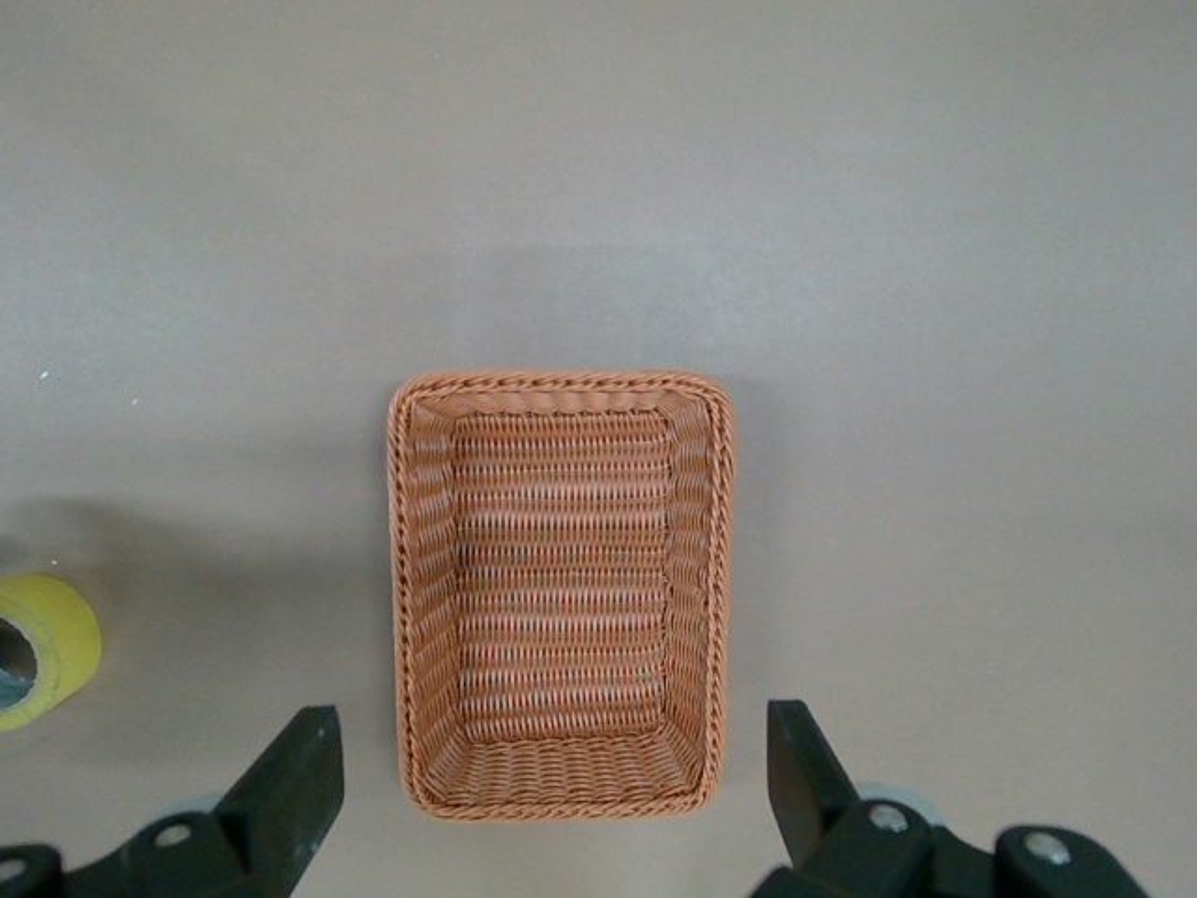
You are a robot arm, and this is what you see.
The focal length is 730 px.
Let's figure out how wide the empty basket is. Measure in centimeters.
Just about 24 cm.
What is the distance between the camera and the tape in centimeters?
Looks like 53 cm.
